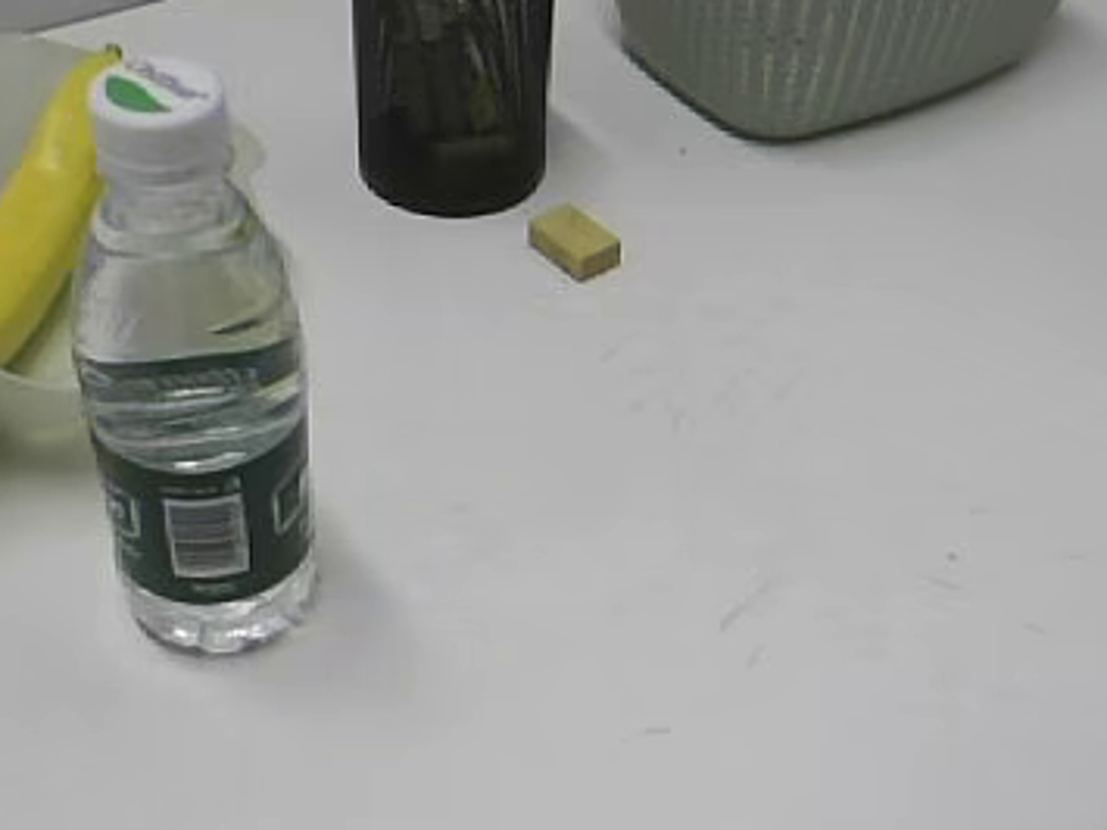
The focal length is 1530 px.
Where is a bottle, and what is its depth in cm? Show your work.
Pixel: (185, 372)
Edges: (76, 362), (303, 350)
Apparent span = sqrt((303 - 76)^2 + (362 - 350)^2) = 227 px
True span ≈ 5.6 cm
Depth = focal length * true span / apparent span = 1530 * 5.6 / 227 = 37.7 cm
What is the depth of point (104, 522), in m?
0.487
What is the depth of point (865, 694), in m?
0.455
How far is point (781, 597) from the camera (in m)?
0.480
